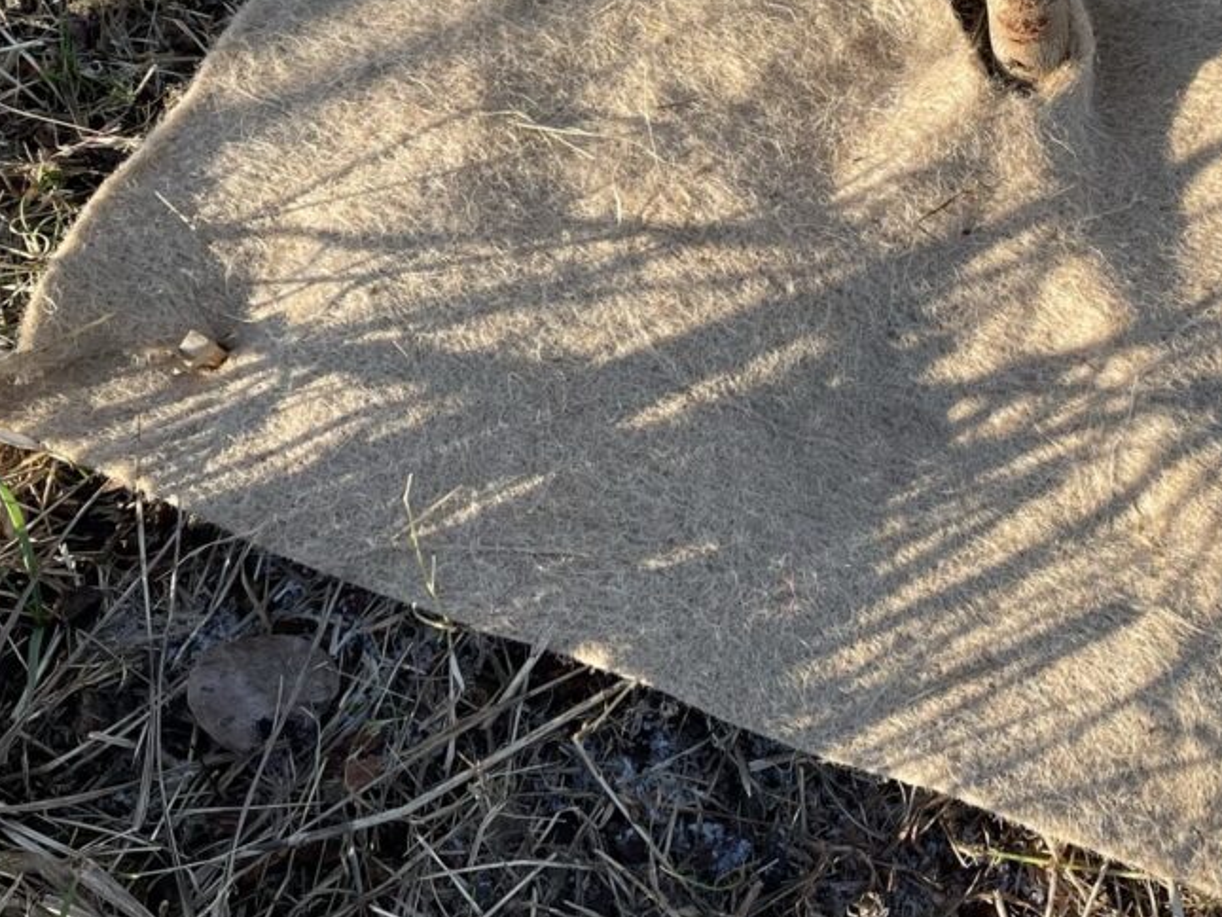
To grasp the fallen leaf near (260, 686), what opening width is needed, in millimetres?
35 mm
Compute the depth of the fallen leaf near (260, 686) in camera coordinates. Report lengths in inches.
36.8 in
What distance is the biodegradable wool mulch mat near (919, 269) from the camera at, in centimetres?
94.4 cm
